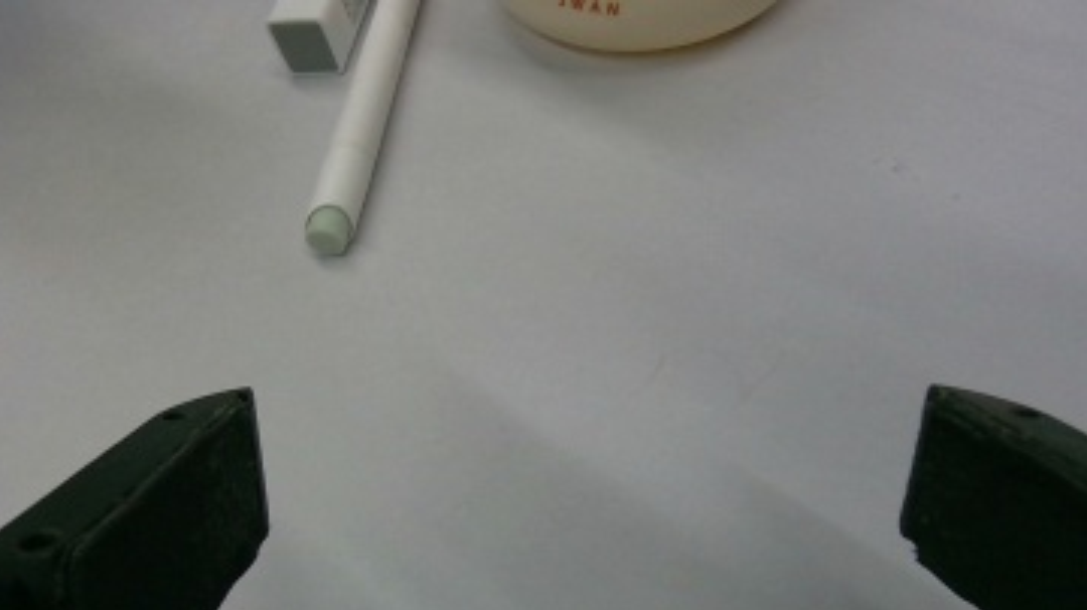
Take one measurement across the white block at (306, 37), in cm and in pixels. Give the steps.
True size ≈ 2.5 cm
Endpoints: (273, 37), (354, 37)
Size in the image = 354 − 273 = 81 px
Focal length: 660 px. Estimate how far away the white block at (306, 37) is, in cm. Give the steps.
Depth = focal length × true size / size in the image = 660 × 2.5 / 81 = 20.4 cm
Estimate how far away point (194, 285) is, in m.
0.171
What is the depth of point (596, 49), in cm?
19.8
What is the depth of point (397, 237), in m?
0.170
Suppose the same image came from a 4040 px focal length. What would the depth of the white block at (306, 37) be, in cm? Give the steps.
Depth = focal length × true size / size in the image = 4040 × 2.5 / 81 = 124.7 cm
